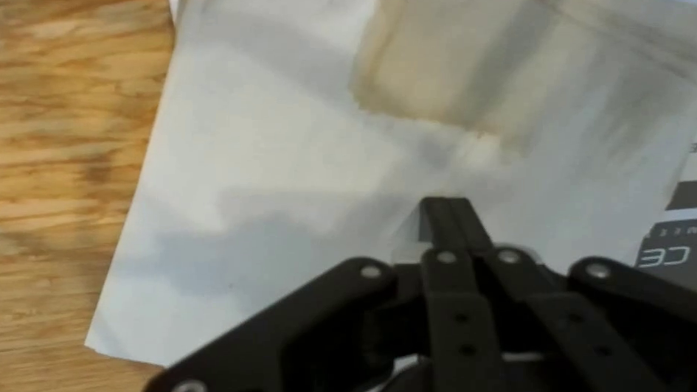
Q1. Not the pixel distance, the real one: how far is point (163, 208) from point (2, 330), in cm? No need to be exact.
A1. Approx. 7 cm.

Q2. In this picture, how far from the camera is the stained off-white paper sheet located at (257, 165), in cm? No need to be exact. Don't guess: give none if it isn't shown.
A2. Approx. 16 cm.

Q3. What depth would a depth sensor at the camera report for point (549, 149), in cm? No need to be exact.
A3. Approx. 17 cm.

